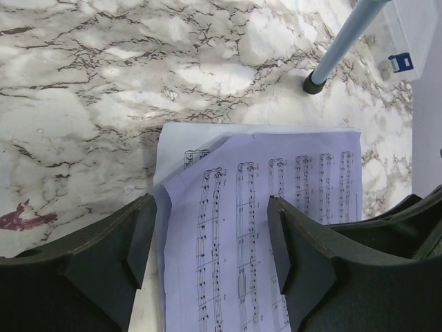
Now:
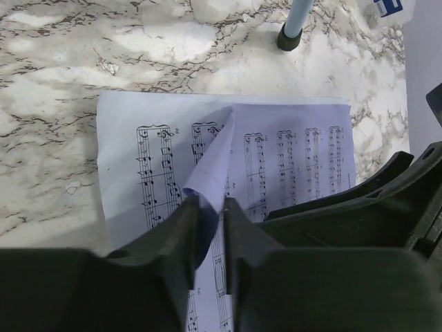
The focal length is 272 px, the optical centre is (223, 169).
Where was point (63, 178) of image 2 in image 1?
[123, 180]
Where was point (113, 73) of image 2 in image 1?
[172, 99]
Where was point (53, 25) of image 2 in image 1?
[135, 58]
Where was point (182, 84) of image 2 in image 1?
[223, 113]
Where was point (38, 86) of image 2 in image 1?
[117, 104]
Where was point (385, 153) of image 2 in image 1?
[389, 193]
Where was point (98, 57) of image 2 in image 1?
[163, 86]
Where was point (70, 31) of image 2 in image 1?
[147, 64]
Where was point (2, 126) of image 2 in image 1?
[87, 132]
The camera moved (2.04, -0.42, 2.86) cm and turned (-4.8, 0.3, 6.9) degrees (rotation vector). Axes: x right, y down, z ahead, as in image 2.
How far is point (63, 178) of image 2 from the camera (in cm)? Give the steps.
Same point in image 1: (123, 180)
Lens distortion: small
Corrected for the turn = (123, 180) rotated by (4.8, -0.3, -6.9) degrees = (122, 169)
Shift in x = 122 - 63 = 59 px
Pixels from centre = 122 - 223 = -101 px
Depth = (focal length · move right - pixels from centre · move ahead) / shift = (272 · 2.04 - (-101) · 2.86) / 59 = (554.88 - (-288.86)) / 59 = 843.74 / 59 = 14.3 cm
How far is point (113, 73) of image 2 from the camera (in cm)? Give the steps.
Same point in image 1: (172, 99)
Lens distortion: small
Corrected for the turn = (172, 99) rotated by (4.8, -0.3, -6.9) degrees = (160, 81)
Shift in x = 160 - 113 = 47 px
Pixels from centre = 160 - 223 = -63 px
Depth = (focal length · move right - pixels from centre · move ahead) / shift = (272 · 2.04 - (-63) · 2.86) / 47 = (554.88 - (-180.18)) / 47 = 735.06 / 47 = 15.6 cm
